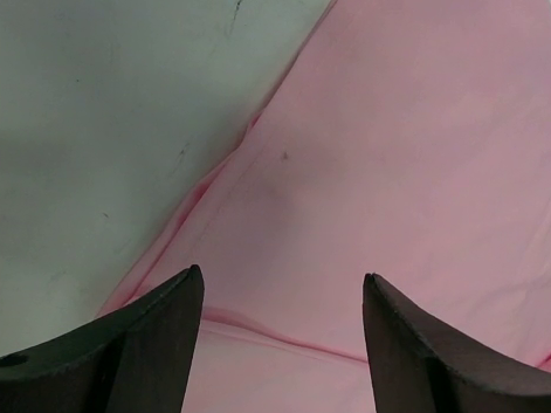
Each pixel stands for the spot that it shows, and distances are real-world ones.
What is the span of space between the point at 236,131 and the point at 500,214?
191 millimetres

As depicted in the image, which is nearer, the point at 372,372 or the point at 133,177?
the point at 372,372

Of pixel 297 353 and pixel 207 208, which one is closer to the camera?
pixel 207 208

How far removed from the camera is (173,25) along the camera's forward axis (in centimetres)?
15.6

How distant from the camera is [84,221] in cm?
17.3

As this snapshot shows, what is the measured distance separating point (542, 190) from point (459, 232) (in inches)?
2.86

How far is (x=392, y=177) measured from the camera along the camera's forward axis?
22.9 cm

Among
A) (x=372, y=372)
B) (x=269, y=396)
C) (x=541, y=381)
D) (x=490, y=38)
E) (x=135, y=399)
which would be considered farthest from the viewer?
(x=269, y=396)

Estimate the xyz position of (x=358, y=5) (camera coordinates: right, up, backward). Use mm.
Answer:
(33, 79, -182)

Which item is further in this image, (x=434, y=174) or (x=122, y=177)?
(x=434, y=174)

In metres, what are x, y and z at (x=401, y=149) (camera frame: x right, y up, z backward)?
(0.062, 0.028, -0.224)

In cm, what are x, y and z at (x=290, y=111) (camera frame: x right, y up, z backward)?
(0.6, 3.8, -18.7)

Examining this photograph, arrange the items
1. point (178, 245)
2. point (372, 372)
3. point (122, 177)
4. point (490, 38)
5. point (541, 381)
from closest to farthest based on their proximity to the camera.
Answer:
point (541, 381), point (372, 372), point (122, 177), point (178, 245), point (490, 38)

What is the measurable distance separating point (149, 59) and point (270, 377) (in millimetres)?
182

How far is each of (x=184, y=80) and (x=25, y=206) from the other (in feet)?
0.230

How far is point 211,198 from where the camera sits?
7.43 inches

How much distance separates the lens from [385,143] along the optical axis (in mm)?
218

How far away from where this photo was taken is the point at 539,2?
0.223 meters

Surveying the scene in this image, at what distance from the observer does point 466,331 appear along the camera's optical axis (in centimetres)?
33.1

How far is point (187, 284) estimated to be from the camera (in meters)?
0.134

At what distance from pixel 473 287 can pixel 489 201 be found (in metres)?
0.069

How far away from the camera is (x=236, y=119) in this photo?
18.1 cm

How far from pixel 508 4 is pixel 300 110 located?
4.64 inches
